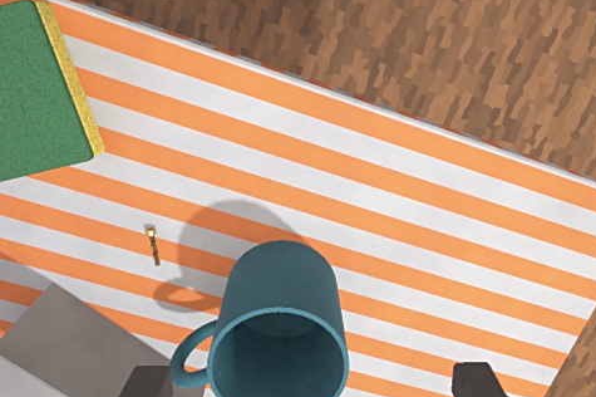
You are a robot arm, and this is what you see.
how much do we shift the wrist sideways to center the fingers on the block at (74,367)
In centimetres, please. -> Left: 15.5 centimetres
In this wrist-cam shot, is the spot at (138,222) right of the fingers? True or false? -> False
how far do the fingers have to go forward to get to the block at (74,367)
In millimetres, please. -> 188 millimetres
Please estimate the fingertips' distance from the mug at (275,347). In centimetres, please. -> 28.0 centimetres
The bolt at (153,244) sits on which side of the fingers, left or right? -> Left
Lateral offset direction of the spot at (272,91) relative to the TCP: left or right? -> Left
